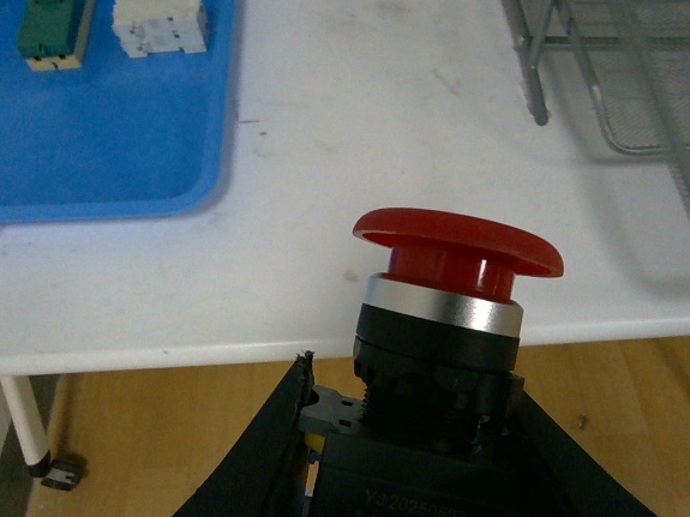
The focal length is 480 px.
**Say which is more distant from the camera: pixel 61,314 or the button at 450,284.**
Pixel 61,314.

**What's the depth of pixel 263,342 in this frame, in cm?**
33.4 centimeters.

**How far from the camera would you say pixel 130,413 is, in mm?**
1033 millimeters.

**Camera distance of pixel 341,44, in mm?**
480 millimeters.

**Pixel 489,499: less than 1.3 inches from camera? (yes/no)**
No.

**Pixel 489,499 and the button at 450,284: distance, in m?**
0.033 meters.

